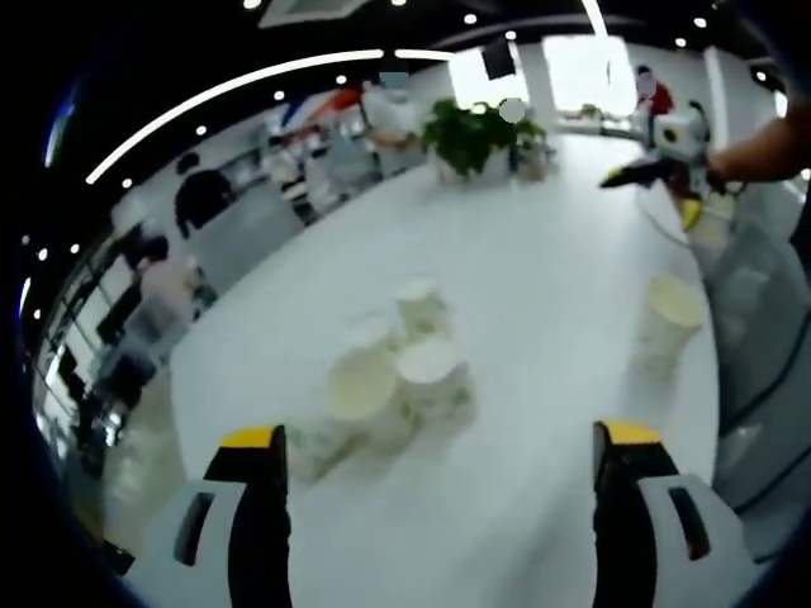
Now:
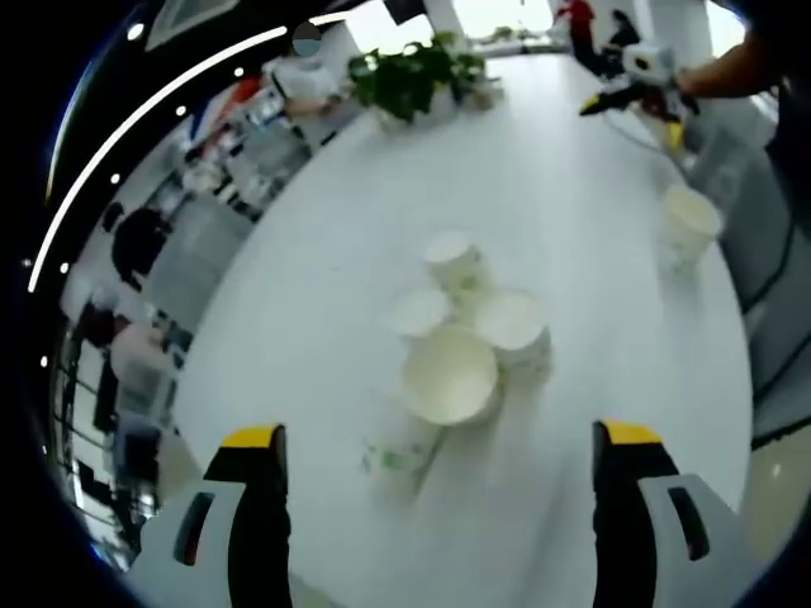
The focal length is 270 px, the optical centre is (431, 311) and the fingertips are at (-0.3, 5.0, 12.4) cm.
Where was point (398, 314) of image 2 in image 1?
[355, 330]
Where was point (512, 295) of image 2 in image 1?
[438, 340]
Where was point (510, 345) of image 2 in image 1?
[412, 378]
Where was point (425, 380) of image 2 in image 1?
[342, 384]
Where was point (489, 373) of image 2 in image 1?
[387, 394]
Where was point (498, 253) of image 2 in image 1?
[476, 313]
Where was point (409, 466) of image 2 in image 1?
[310, 449]
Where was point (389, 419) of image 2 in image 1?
[310, 408]
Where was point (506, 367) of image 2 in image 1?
[411, 401]
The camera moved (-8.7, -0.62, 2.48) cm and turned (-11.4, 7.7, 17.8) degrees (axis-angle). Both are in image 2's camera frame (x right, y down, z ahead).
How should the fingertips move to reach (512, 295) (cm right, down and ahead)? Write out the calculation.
Same point in image 1: (438, 340)
Lens distortion: small
Corrected for the turn = (438, 340) rotated by (11.4, -7.7, -17.8) degrees = (402, 289)
Disparity in x = 402 - 512 = -110 px
Pixels from centre = 402 - 431 = -29 px
Depth = (focal length × move right - pixels from centre × move ahead) / disparity = (270 × (-8.7) - (-29) × 2.48) / (-110) = (-2349 - (-71.92)) / (-110) = -2277.08 / (-110) = 20.7 cm
Right of the camera ≈ 6.4 cm
Down from the camera ≈ -1.2 cm
Offset = (right, down, depth) - fingertips = (6.4, -1.2, 20.7) - (-0.3, 5.0, 12.4) = (6.7, -6.2, 8.3) cm
Between the fingers? no
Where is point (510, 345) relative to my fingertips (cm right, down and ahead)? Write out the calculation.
Same point in image 1: (412, 378)
Lens distortion: small
Corrected for the turn = (412, 378) rotated by (11.4, -7.7, -17.8) degrees = (390, 332)
Disparity in x = 390 - 510 = -120 px
Pixels from centre = 390 - 431 = -41 px
Depth = (focal length × move right - pixels from centre × move ahead) / disparity = (270 × (-8.7) - (-41) × 2.48) / (-120) = (-2349 - (-101.68)) / (-120) = -2247.32 / (-120) = 18.7 cm
Right of the camera ≈ 5.7 cm
Down from the camera ≈ 2.4 cm
Offset = (right, down, depth) - fingertips = (5.7, 2.4, 18.7) - (-0.3, 5.0, 12.4) = (6.0, -2.6, 6.3) cm
Between the fingers? no
